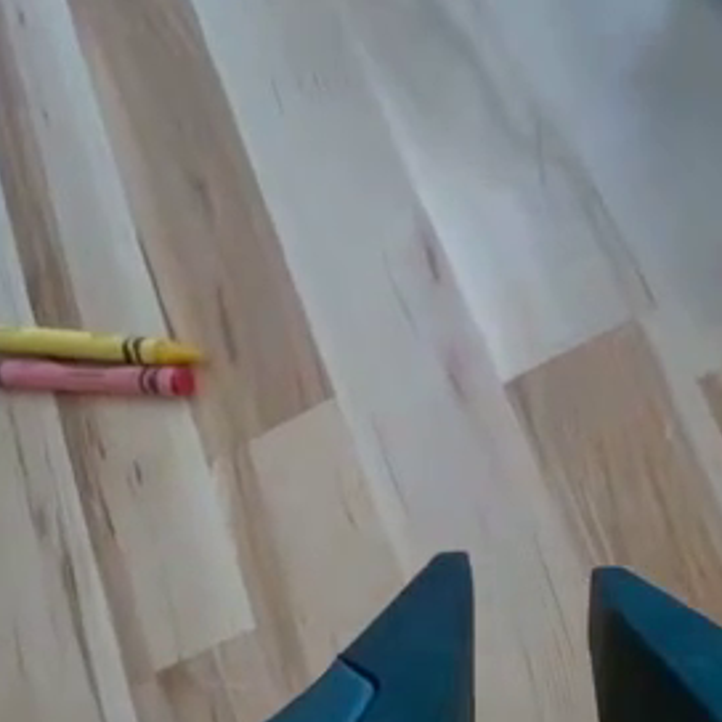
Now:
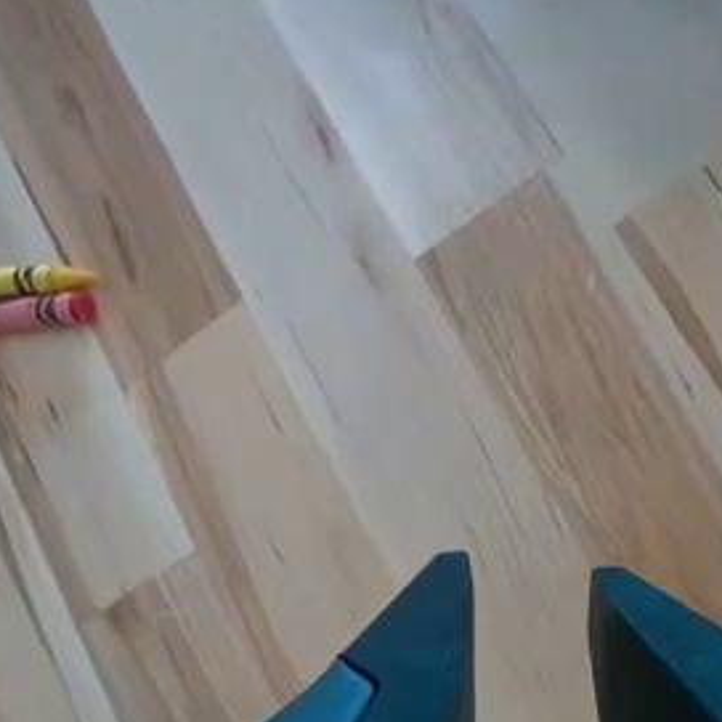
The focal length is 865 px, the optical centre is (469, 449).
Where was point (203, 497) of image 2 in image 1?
[270, 577]
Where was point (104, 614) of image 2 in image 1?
[158, 677]
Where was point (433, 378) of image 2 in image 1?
[508, 497]
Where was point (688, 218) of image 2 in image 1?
out of view
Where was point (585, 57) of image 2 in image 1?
[687, 220]
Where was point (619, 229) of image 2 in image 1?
[702, 383]
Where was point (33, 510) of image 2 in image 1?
[105, 565]
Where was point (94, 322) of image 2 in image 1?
[191, 397]
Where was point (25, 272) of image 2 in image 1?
[134, 342]
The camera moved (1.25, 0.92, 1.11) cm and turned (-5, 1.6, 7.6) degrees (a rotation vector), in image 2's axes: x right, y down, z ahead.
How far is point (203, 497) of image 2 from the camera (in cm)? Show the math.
Same point in image 1: (270, 577)
Lens distortion: small
Corrected for the turn = (270, 577) rotated by (5, -1.6, -7.6) degrees = (260, 528)
Parallax in x = 260 - 203 = 57 px
Pixels from centre = 260 - 469 = -209 px
Depth = (focal length * move right - pixels from centre * move ahead) / parallax = (865 * 1.25 - (-209) * 1.11) / 57 = (1081.25 - (-231.99)) / 57 = 1313.24 / 57 = 23.0 cm
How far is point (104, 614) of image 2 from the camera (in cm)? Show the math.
Same point in image 1: (158, 677)
Lens distortion: small
Corrected for the turn = (158, 677) rotated by (5, -1.6, -7.6) degrees = (165, 640)
Parallax in x = 165 - 104 = 61 px
Pixels from centre = 165 - 469 = -304 px
Depth = (focal length * move right - pixels from centre * move ahead) / parallax = (865 * 1.25 - (-304) * 1.11) / 61 = (1081.25 - (-337.44)) / 61 = 1418.69 / 61 = 23.3 cm
